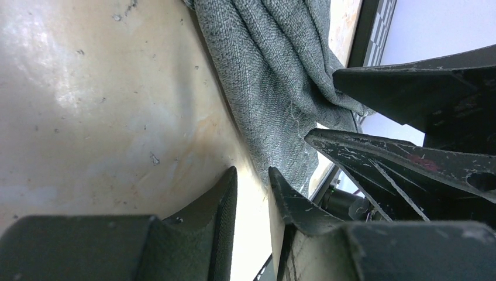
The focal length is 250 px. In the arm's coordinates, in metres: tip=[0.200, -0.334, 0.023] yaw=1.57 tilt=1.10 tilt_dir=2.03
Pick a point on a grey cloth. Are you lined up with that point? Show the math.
Grey cloth: pixel (265, 35)
Where the gripper would land if it went straight down: (234, 167)
Error right in the image ~ -0.008 m (measured in the arm's xy plane; from this camera angle, the point appears right of the landing spot)
Error up in the image ~ 0.076 m
Image right, in the arm's axes = (cos(yaw), sin(yaw)) = (cos(1.57), sin(1.57)) = (0.001, 1.000)
Image up, in the arm's axes = (-sin(yaw), cos(yaw)) = (-1.000, 0.001)
Move = error right * image right + error up * image up = -0.008 * (0.001, 1.000) + 0.076 * (-1.000, 0.001) = (-0.076, -0.008) m
Goal = tip + move = (0.200, -0.334) + (-0.076, -0.008) = (0.124, -0.342) m
Distance to move = sqrt((-0.076)**2 + (-0.008)**2) = 0.076 m
Lined up (within 0.02 m)? 0.076 >= 0.02, so no
